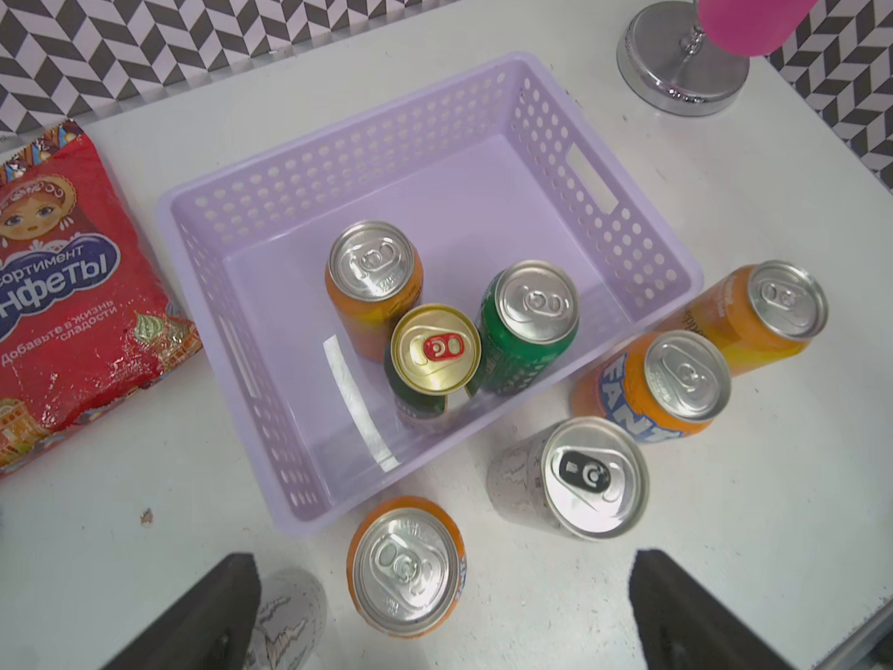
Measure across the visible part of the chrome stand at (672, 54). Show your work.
Real size ≈ 15.1 cm
Edges: (635, 14), (722, 109)
Apparent size = √((722 - 635)² + (109 - 14)²) = 129 px
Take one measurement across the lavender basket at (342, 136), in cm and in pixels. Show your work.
Real size ≈ 35.3 cm
Edges: (217, 377), (601, 144)
Apparent size = √((601 - 217)² + (377 - 144)²) = 449 px
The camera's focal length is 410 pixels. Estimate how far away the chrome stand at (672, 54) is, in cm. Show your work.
Depth = focal length × real size / apparent size = 410 × 15.1 / 129 = 48.0 cm
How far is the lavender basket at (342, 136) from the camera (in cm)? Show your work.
Depth = focal length × real size / apparent size = 410 × 35.3 / 449 = 32.2 cm
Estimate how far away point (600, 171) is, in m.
0.360
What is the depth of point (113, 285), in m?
0.321
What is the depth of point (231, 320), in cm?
32.1
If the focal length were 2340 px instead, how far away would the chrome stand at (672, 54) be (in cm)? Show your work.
Depth = focal length × real size / apparent size = 2340 × 15.1 / 129 = 273.9 cm
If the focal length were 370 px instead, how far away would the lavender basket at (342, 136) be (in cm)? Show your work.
Depth = focal length × real size / apparent size = 370 × 35.3 / 449 = 29.1 cm
